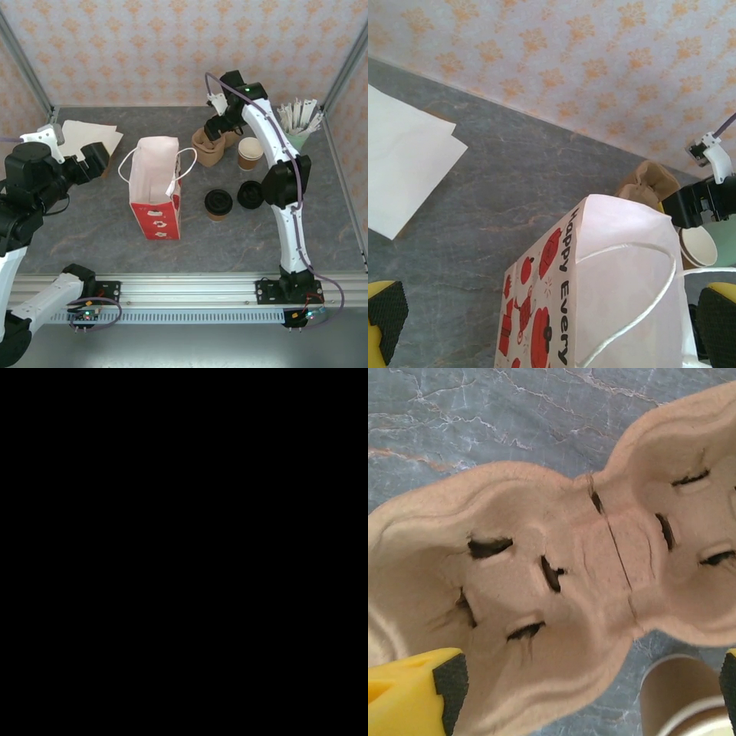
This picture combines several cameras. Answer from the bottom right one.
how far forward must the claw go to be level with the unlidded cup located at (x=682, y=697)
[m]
0.046 m
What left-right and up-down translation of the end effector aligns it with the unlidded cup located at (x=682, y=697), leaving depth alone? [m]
0.050 m to the right and 0.077 m down
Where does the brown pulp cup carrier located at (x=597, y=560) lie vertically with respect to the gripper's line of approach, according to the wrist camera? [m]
0.015 m up
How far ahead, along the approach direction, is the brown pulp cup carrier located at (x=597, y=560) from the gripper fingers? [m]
0.040 m
